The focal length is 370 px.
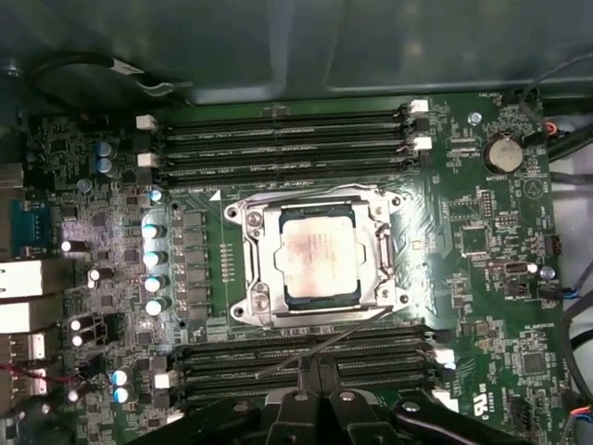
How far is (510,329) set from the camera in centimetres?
21.6

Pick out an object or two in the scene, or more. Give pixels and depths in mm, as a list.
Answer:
- motherboard socket [269,263]: 205 mm

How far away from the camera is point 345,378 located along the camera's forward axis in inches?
8.05

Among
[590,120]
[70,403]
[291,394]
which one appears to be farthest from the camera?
[590,120]

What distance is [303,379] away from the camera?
12.9 cm

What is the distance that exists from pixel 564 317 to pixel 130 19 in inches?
10.05

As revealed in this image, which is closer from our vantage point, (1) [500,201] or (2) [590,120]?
(1) [500,201]

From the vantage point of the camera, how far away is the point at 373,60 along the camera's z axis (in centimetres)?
17.9

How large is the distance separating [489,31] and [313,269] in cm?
13.9

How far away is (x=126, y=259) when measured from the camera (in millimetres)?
206

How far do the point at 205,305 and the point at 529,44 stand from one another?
20.9 cm

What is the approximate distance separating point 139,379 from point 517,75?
275mm

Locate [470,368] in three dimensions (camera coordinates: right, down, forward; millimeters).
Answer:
(103, 83, 214)

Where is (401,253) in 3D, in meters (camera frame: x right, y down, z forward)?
(0.062, 0.015, 0.214)

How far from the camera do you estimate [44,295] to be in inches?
7.40

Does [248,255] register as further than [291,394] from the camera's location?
Yes

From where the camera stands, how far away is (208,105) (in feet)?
0.704

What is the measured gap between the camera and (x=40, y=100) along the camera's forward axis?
181mm
